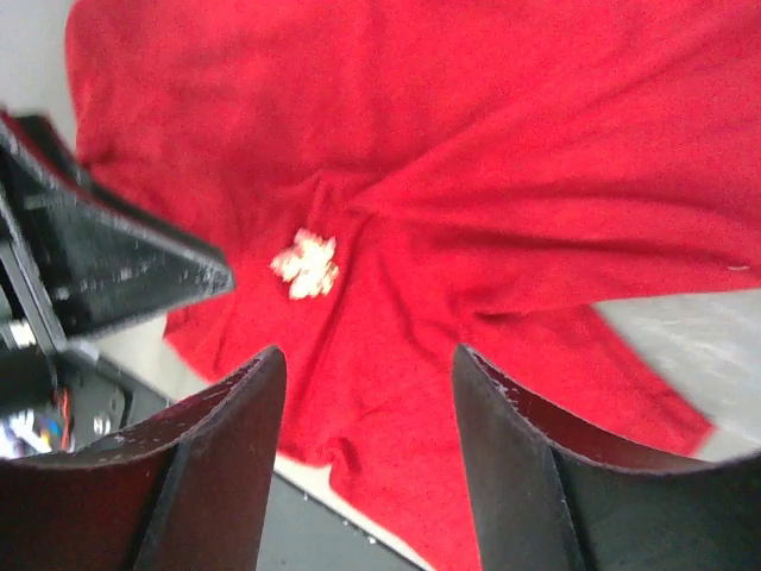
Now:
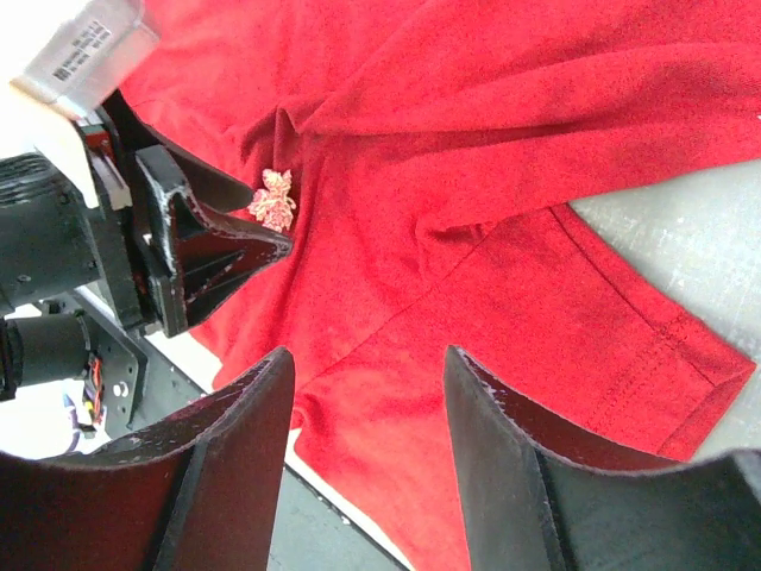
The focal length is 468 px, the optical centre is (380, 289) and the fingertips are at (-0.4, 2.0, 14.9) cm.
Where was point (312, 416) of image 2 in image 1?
[345, 455]
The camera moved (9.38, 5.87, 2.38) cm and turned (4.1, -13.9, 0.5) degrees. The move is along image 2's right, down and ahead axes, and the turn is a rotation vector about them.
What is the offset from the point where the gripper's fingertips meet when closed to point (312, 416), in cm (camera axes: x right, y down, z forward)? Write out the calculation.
In image 1: (345, 455)
Lens distortion: small
With the camera's turn undone = (345, 455) rotated by (-4.1, 13.9, -0.5) degrees = (462, 496)
Disparity in x = 462 − 312 = 150 px
Pixels from centre = 462 − 380 = 82 px
Depth = (focal length × move right − pixels from centre × move ahead) ÷ disparity = (468 × 9.38 − 82 × 2.38) ÷ 150 = (4389.84 − 195.16) ÷ 150 = 4194.68 ÷ 150 = 28.0 cm
Right of the camera = (x − centre x) × depth ÷ focal length = (312 − 380) × 28.0 ÷ 468 = -4.1 cm
Down from the camera = (y − centre y) × depth ÷ focal length = (416 − 289) × 28.0 ÷ 468 = 7.6 cm
Offset = (right, down, depth) − fingertips = (-4.1, 7.6, 28.0) − (-0.4, 2.0, 14.9) = (-3.7, 5.6, 13.1) cm
Would the fingertips close on that exact spot? no
